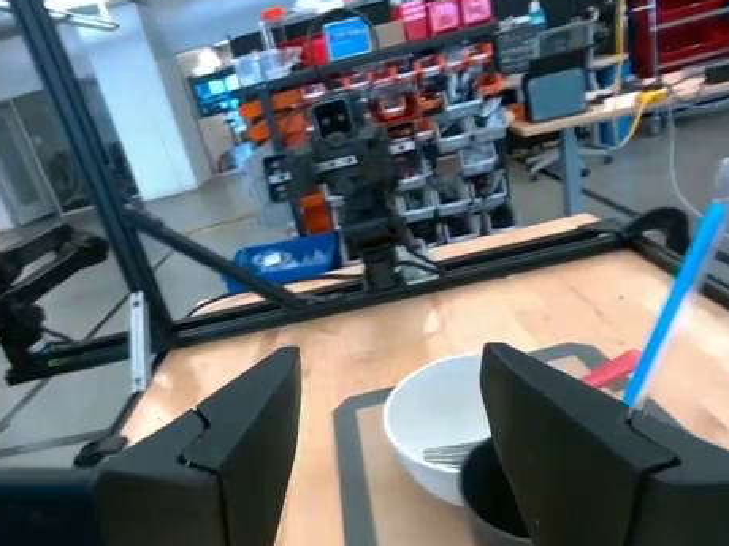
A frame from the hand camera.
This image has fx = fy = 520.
Given 10 inches, is point [320, 518] nearer the camera than that? Write 1 for yes and 0 for no.
Answer:
0
How far does the camera sit from point [141, 21], in inches? Round it. Use a full sentence.
Answer:
Seen from the camera, point [141, 21] lies at a depth of 192 inches.
Does point [417, 410] appear closer to the camera than point [227, 266] in this picture? Write 1 for yes and 0 for no.
Answer:
1
Point [320, 518] to point [530, 220], how far, in inches? Round it. Use a full sentence.
Answer:
A straight line from point [320, 518] to point [530, 220] would be 121 inches long.
Is point [587, 219] more remote from the camera than point [530, 220]? Write 1 for yes and 0 for no.
Answer:
0
Give me the depth of point [709, 402]. I need it in inches. Round it. Tell me briefly.
Answer:
The photo places point [709, 402] at a depth of 18 inches.
need distance point [709, 402] to point [141, 21]
I need it in inches. Round it. Tell me briefly.
Answer:
Going straight from point [709, 402] to point [141, 21] covers 223 inches.
